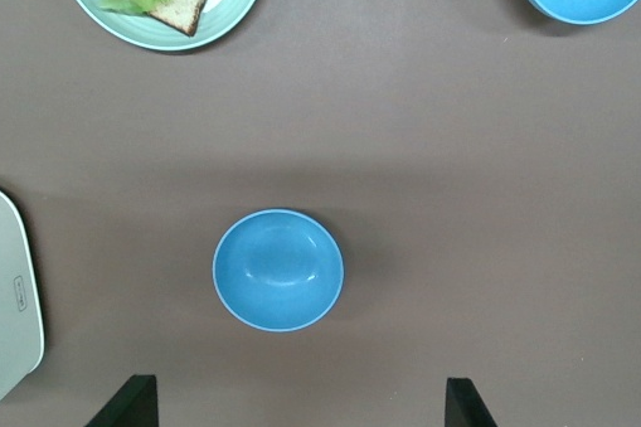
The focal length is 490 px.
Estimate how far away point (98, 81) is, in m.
0.492
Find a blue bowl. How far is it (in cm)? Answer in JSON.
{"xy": [278, 273], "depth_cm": 54.3}
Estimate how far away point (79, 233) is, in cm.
53.4
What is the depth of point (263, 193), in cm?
52.9
